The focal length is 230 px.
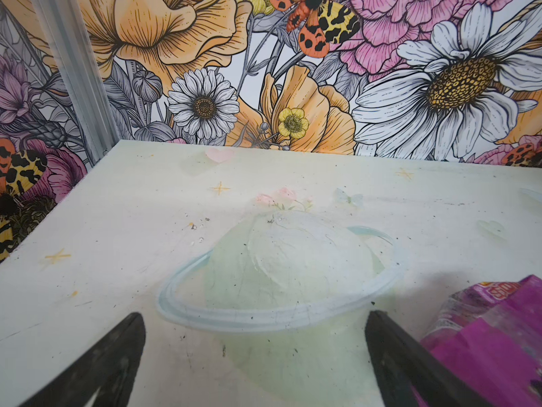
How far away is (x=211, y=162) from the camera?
1.258 feet

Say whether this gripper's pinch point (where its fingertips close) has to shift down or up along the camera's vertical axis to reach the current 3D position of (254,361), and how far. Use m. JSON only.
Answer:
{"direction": "down", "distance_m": 0.069}

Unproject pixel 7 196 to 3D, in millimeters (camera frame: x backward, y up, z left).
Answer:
(-259, 8, 323)

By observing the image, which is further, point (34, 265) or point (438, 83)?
point (438, 83)

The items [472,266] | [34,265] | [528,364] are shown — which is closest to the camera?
[528,364]

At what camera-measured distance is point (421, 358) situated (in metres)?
0.075

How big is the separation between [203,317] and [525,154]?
0.696 m

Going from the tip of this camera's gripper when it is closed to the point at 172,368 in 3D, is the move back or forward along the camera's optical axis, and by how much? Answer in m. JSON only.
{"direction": "forward", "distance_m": 0.077}

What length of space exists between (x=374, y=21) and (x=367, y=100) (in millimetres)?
111

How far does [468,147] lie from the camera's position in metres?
0.492

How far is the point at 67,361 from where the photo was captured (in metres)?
0.167

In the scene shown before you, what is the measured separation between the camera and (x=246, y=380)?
6.87 inches

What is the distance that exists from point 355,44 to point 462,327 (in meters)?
0.371

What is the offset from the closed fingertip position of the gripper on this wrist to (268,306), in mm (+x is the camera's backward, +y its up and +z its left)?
(-122, -42, -3)

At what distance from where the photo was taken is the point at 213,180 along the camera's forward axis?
1.138ft

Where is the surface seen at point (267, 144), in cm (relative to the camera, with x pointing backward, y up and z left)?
(-46.0, 11.2, 0.9)

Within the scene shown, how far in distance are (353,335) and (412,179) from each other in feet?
0.991

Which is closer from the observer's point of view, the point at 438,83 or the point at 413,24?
the point at 413,24

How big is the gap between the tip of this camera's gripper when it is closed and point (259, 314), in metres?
0.124

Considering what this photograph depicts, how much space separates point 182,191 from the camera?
32.1 cm

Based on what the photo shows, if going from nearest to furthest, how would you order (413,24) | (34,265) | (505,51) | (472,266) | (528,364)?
(528,364), (34,265), (472,266), (413,24), (505,51)

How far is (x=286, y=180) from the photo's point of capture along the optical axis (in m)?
0.368

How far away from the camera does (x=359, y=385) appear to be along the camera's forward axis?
7.19 inches

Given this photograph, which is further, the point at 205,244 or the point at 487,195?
the point at 487,195

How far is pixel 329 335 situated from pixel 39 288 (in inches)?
10.55

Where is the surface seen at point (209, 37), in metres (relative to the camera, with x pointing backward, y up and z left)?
(-0.344, 0.243, 0.097)

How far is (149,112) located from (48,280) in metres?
0.305
